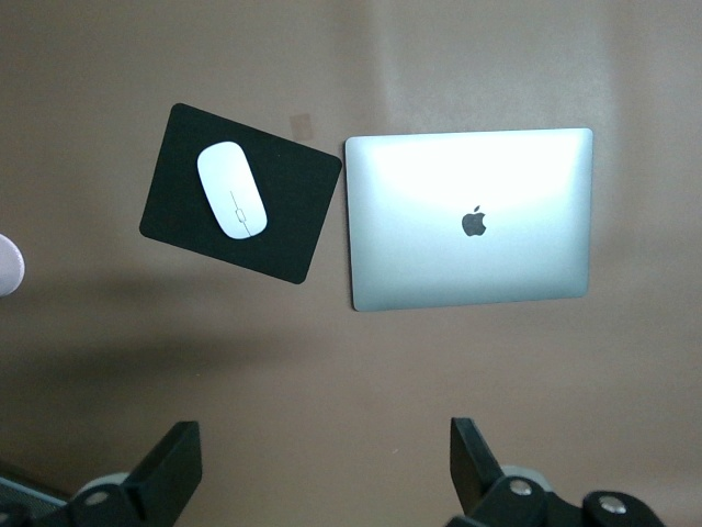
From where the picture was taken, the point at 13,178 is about 48.7 cm away.
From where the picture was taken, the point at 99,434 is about 54.4 cm away.
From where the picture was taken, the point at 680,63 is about 50.9 cm away.
